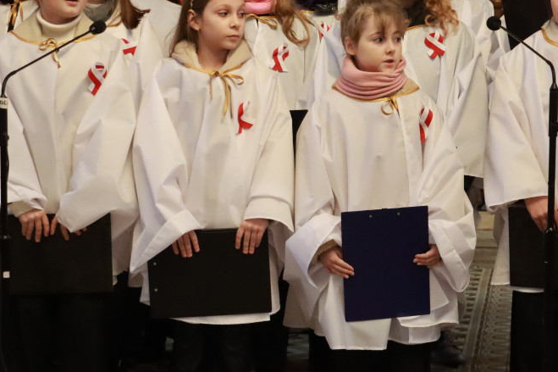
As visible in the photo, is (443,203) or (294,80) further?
(294,80)

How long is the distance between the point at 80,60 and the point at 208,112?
0.55 metres

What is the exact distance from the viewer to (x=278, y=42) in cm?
873

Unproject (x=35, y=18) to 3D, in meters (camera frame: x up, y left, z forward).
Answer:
(0.60, 0.87, 7.60)

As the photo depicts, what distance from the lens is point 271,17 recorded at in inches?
341

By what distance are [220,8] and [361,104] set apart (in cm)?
58

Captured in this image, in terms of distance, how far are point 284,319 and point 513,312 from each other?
813mm

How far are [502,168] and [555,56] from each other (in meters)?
0.47

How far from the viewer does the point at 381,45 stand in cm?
710

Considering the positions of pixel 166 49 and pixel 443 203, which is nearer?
pixel 443 203

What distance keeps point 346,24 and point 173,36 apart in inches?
31.3

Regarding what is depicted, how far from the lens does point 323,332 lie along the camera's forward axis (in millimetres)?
7210

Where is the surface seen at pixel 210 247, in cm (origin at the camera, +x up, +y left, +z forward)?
(-20, 23, 710)

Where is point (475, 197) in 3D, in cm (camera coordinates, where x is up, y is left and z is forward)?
(-5, -90, 973)

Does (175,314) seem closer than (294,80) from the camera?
Yes

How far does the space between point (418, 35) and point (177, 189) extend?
5.57 ft

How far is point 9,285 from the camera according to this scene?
23.5 ft

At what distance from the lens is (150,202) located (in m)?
7.16

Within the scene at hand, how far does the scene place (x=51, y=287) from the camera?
7.16 metres

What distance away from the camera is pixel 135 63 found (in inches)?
318

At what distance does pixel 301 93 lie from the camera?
8.69 meters
